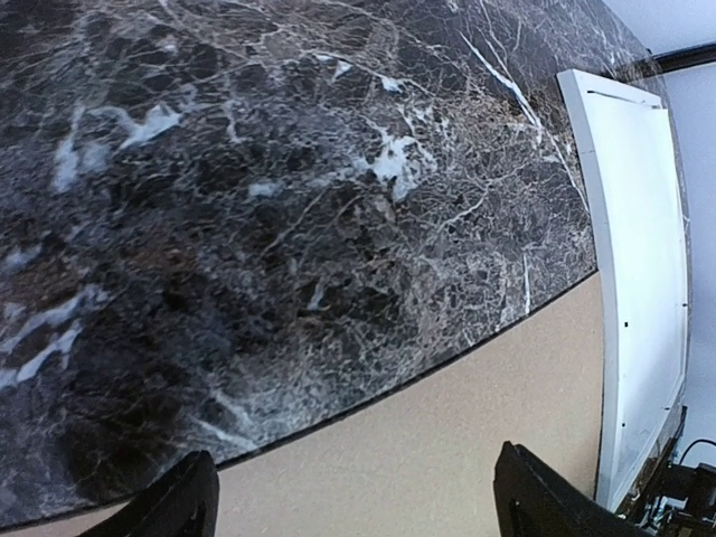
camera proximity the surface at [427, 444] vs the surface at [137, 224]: the surface at [137, 224]
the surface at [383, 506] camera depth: 5.7 inches
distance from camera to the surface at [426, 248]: 6.1 inches
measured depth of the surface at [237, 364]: 4.6 inches
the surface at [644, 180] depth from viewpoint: 12.1 inches
